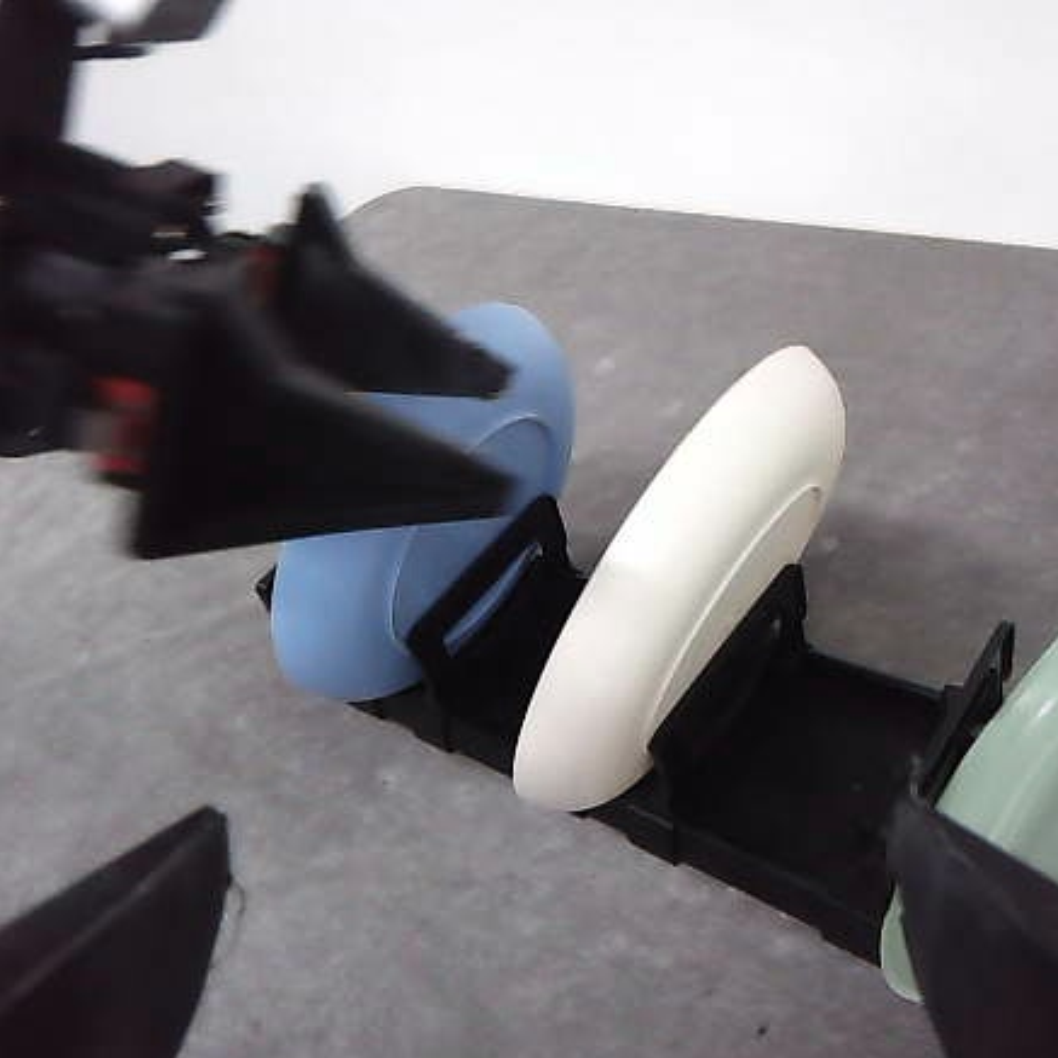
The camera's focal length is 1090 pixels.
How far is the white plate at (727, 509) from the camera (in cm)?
37.2
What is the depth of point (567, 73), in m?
0.882
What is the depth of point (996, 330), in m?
0.662
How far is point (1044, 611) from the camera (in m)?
0.499
